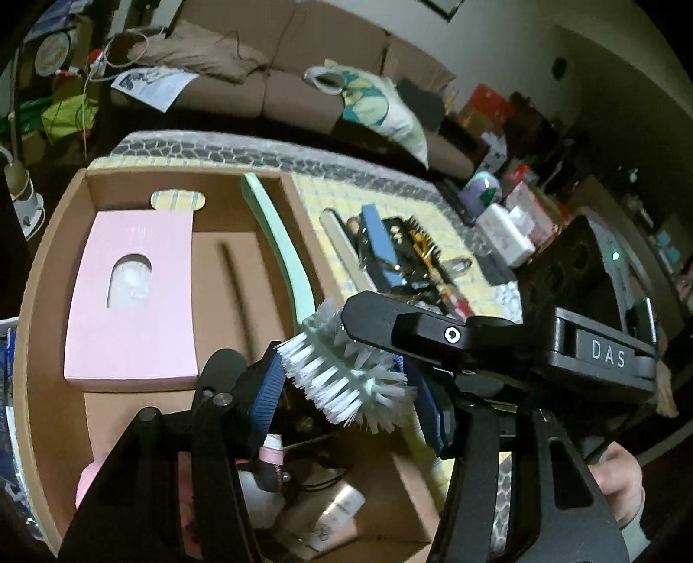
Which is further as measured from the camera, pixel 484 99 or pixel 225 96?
pixel 484 99

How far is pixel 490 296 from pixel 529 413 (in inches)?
19.12

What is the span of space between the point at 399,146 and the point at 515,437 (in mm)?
1185

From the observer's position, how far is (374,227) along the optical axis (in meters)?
0.396

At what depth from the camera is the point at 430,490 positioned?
0.124 metres

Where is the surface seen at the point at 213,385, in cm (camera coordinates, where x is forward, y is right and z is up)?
(15.9, -9.1, -7.3)

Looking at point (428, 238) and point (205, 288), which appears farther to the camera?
point (428, 238)

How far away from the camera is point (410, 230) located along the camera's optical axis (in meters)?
0.460

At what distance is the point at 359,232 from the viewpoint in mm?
372

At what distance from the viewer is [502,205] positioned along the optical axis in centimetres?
72.1

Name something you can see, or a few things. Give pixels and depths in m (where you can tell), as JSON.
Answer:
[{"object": "pink box", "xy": [130, 295], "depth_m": 0.163}, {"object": "mint-green brush", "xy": [342, 368], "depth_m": 0.114}, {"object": "open cardboard box", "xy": [43, 329]}]

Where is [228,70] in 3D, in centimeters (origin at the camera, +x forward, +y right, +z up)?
(64.7, -40.1, 72.4)

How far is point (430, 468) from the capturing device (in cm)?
13.5

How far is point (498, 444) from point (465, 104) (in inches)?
101.34

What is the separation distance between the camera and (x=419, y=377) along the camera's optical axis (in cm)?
9.5

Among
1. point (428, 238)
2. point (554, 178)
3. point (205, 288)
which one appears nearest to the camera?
point (205, 288)

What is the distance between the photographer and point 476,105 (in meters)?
1.733

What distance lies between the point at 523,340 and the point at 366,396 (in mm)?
72
